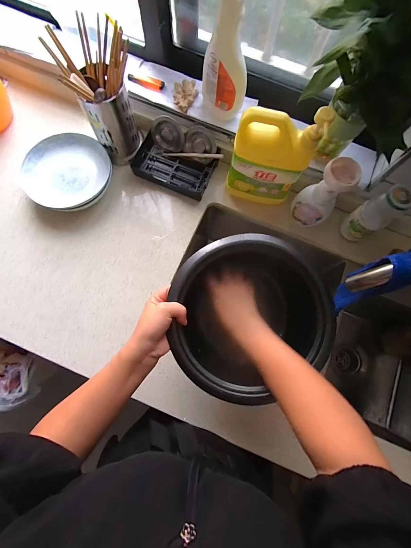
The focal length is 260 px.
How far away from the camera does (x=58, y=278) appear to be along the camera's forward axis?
57.5cm

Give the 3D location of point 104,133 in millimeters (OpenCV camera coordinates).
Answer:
(-221, -306, 559)

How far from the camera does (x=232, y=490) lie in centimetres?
25.0

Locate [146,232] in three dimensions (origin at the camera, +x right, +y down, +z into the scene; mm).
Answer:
(-139, -99, 601)

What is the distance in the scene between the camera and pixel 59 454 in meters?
0.293

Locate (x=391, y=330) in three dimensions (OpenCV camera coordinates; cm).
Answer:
(52.9, 16.0, 72.8)

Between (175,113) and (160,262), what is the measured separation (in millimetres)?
340

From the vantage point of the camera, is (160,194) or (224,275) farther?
(160,194)

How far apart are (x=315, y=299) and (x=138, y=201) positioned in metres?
0.456

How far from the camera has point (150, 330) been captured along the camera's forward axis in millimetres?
343

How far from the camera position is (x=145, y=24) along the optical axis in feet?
1.787

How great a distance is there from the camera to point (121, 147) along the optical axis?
24.03 inches

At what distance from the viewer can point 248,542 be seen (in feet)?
0.681

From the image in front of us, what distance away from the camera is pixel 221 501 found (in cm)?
23.5

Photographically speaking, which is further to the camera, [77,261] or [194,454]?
[77,261]

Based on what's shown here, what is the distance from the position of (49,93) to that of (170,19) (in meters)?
0.373

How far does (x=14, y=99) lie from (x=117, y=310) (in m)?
0.640

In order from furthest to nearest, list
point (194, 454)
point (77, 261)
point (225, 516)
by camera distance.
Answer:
point (77, 261) → point (194, 454) → point (225, 516)

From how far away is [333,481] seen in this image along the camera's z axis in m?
0.229

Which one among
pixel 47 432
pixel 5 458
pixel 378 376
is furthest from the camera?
pixel 378 376

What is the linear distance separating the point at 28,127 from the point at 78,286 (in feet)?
1.466

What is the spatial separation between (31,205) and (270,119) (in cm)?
55.4

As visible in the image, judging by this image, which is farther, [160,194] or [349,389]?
[349,389]
